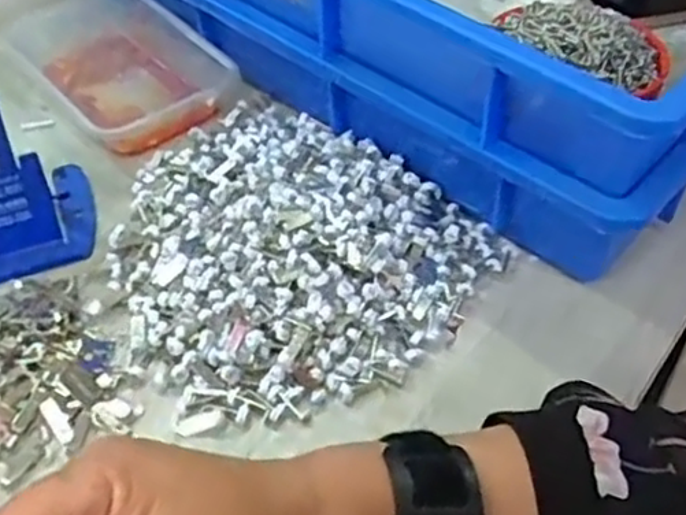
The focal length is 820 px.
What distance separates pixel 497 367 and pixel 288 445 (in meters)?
0.121

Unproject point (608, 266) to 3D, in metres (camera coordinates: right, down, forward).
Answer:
(0.154, 0.004, 0.476)

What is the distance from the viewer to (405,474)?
320 millimetres

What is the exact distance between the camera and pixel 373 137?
52.8cm

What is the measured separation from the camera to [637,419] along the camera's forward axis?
13.69 inches

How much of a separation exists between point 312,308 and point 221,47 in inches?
9.37

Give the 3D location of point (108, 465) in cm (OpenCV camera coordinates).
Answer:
(-7.7, 6.8, 28.2)

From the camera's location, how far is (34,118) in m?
0.589

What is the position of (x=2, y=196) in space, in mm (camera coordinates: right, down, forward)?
(-196, -36, 476)

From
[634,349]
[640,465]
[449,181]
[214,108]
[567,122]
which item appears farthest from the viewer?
[214,108]

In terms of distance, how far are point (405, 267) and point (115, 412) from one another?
0.173 meters

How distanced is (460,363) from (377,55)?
0.183 meters

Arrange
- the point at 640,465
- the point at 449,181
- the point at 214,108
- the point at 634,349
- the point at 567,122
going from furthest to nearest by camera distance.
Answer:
the point at 214,108 > the point at 449,181 > the point at 634,349 > the point at 567,122 > the point at 640,465

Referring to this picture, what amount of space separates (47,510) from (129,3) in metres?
0.476

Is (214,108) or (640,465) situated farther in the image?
(214,108)

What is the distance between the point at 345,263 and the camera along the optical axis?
0.462 m

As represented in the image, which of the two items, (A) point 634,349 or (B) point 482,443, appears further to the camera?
(A) point 634,349

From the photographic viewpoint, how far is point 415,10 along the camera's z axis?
42.2cm

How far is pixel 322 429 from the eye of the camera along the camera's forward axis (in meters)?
0.421

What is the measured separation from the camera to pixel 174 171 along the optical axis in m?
0.532

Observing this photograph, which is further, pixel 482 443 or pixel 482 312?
pixel 482 312

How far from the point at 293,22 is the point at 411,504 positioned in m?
0.329

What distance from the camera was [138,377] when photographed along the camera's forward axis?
0.436m
